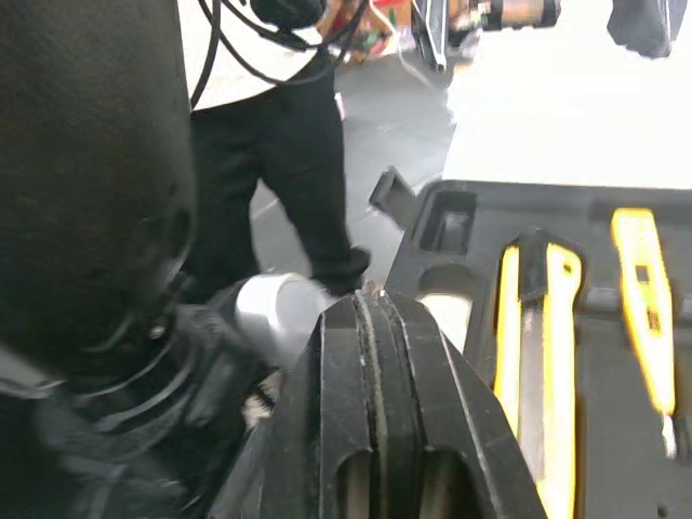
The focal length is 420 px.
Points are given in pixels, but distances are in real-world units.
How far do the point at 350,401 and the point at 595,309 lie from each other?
178mm

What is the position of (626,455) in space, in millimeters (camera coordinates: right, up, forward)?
(99, -68, 145)

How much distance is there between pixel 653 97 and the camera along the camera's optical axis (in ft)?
1.14

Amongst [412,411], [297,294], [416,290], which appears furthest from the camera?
[297,294]

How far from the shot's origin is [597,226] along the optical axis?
0.24m

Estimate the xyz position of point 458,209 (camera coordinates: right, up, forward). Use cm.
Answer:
(7.1, 3.2, 26.0)

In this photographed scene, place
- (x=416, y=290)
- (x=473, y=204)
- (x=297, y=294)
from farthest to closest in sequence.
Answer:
(x=297, y=294), (x=473, y=204), (x=416, y=290)

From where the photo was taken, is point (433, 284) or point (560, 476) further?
point (433, 284)

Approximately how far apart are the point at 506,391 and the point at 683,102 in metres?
0.32

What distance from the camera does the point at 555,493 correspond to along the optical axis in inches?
5.43

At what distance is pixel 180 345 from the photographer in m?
0.26

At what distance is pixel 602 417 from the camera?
0.511 feet

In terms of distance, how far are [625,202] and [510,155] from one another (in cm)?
9.8

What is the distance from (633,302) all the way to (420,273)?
96mm

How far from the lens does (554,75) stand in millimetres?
416

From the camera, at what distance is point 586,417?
6.18 inches

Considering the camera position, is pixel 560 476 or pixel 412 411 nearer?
pixel 412 411

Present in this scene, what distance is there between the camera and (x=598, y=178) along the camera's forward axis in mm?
277

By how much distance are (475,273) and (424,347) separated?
0.542 feet

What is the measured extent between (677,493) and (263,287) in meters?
0.33

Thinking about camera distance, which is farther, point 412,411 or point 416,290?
point 416,290

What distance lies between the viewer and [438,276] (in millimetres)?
226

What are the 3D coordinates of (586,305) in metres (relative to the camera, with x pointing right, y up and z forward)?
(0.115, -0.021, 0.198)
